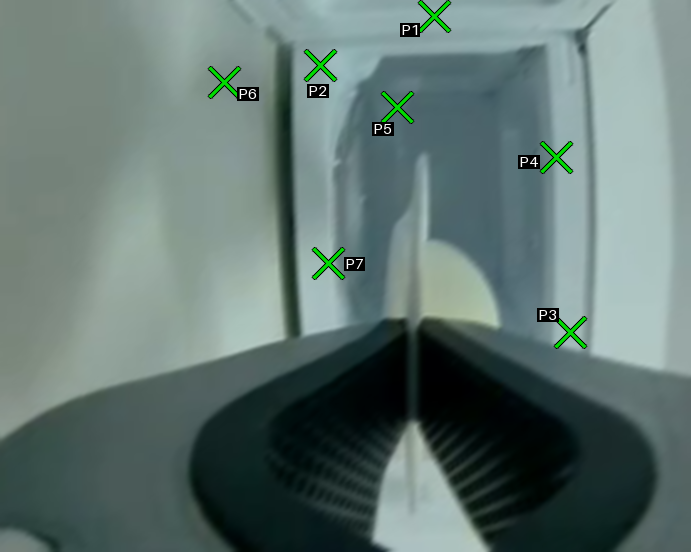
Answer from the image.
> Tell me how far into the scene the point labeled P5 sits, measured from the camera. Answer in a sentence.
I'd estimate 49.3 cm.
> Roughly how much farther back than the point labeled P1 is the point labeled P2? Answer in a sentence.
It's 5.9 cm farther away.
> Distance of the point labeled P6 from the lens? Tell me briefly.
About 21.3 cm from the camera.
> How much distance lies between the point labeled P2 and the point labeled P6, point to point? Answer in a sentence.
It's about 8.5 cm.
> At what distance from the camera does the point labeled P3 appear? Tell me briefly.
Somewhere near 28.2 cm.
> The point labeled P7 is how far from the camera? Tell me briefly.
Approximately 31.3 cm.
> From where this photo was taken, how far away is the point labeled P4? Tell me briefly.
Close to 24.2 cm.
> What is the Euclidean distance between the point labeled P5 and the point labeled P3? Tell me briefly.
About 37.8 cm apart.
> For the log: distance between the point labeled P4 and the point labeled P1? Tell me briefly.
14.1 cm
